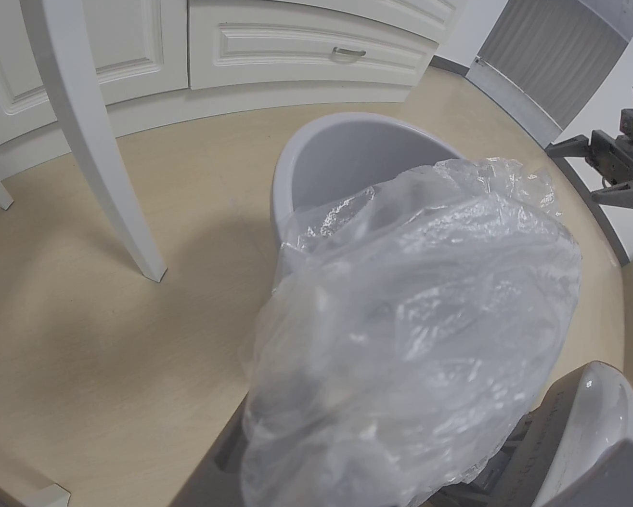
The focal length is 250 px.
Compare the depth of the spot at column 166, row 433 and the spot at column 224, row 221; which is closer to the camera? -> The spot at column 166, row 433 is the nearer one.
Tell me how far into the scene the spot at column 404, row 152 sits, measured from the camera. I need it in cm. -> It's 22.8 cm away.
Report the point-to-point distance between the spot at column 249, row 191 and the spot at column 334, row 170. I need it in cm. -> The distance is about 25.5 cm.
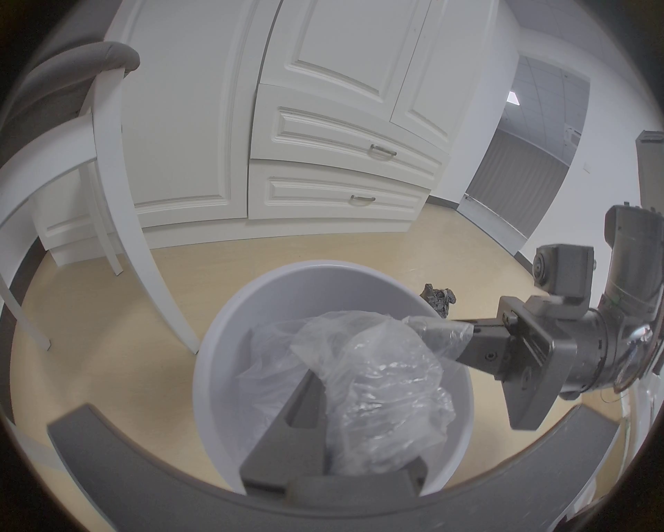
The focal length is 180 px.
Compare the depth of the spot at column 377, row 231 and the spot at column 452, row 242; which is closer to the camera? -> The spot at column 377, row 231 is the nearer one.
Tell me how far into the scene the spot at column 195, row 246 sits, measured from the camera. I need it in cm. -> It's 47.8 cm away.
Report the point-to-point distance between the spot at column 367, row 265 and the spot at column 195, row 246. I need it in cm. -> The distance is about 57.2 cm.
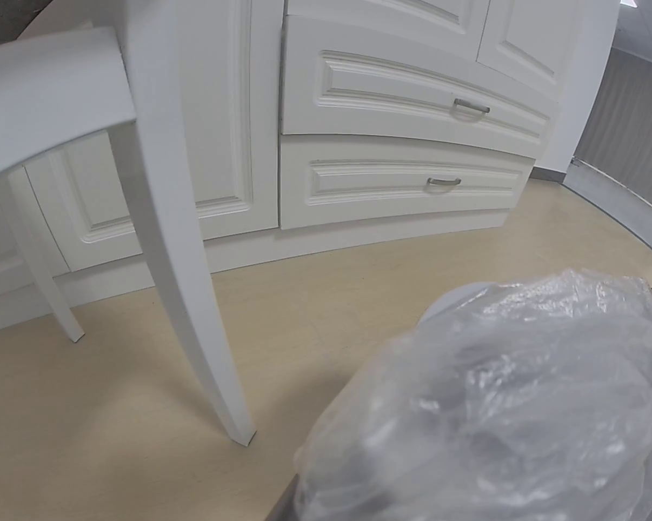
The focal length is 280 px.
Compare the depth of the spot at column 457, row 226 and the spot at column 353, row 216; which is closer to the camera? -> The spot at column 353, row 216 is the nearer one.
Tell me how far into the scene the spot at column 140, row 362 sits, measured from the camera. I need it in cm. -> It's 36.8 cm away.
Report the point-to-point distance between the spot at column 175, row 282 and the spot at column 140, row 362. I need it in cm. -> The distance is about 33.9 cm.
